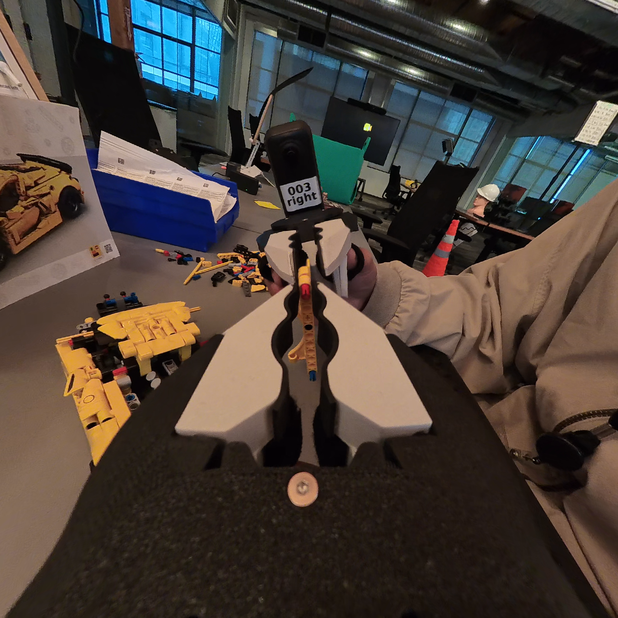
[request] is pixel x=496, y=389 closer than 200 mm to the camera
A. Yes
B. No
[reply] B
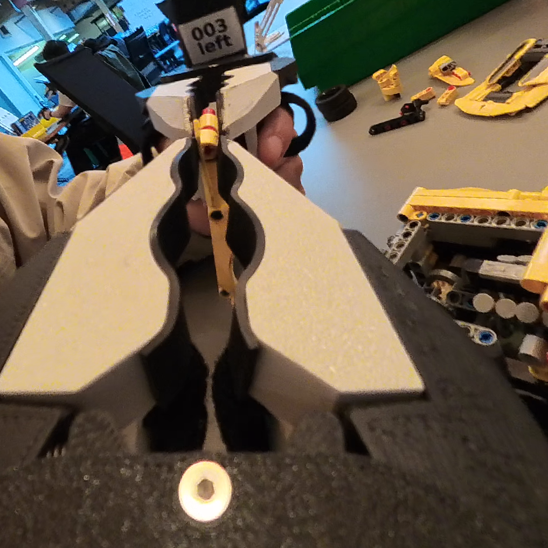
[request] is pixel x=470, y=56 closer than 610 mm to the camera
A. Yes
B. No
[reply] A
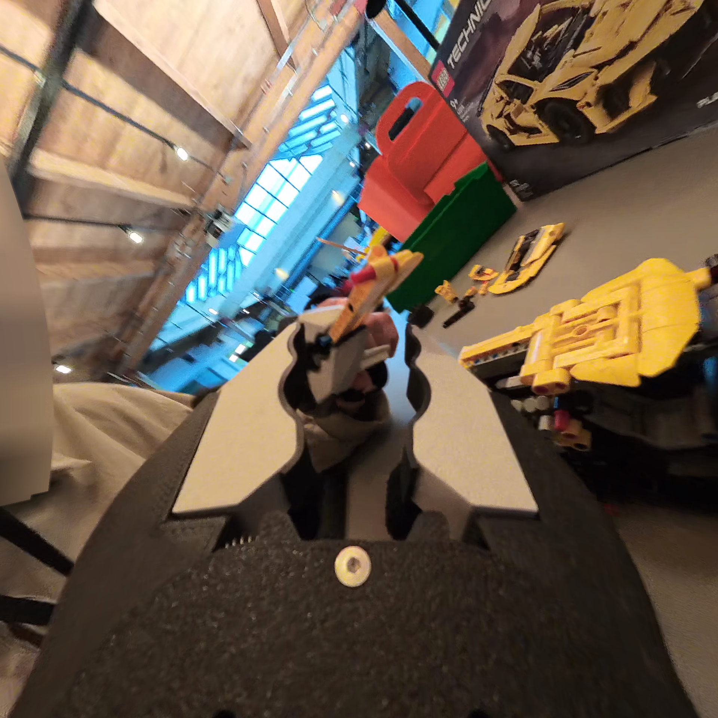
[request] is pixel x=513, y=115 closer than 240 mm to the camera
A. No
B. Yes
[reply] A
